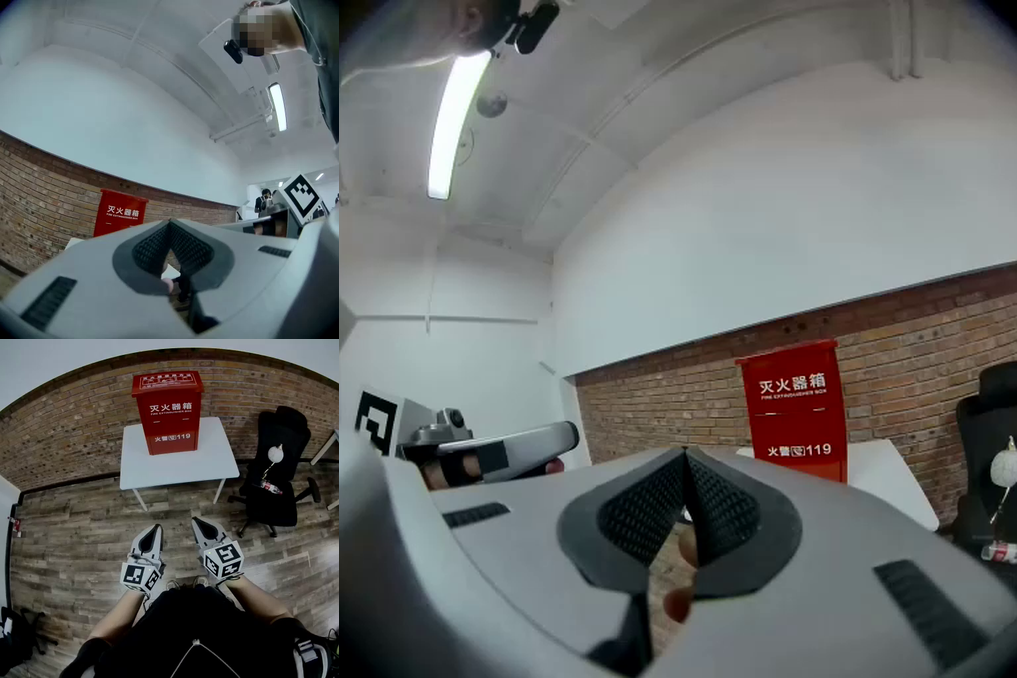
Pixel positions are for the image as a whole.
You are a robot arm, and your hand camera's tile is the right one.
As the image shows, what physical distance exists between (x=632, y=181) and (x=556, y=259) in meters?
1.587

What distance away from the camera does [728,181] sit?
1.025m

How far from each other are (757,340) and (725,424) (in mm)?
549

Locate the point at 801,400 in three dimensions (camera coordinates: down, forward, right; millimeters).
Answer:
(207, 587, 414)

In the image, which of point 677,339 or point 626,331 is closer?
point 677,339

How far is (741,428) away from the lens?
110.2cm

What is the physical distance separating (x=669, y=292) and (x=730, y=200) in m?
0.671

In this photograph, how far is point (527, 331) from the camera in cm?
213.9

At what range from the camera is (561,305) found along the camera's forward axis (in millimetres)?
2266

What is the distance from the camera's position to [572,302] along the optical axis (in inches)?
82.15

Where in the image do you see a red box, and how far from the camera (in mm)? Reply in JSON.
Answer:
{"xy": [794, 412], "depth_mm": 602}

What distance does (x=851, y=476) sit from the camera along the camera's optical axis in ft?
1.837

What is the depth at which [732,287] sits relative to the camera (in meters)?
1.014

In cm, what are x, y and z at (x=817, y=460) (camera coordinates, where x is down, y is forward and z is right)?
(42.2, 53.9, 48.0)

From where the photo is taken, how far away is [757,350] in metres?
1.058

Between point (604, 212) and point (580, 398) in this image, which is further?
point (580, 398)

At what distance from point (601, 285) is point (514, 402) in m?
1.624

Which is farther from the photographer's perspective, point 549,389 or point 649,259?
point 549,389
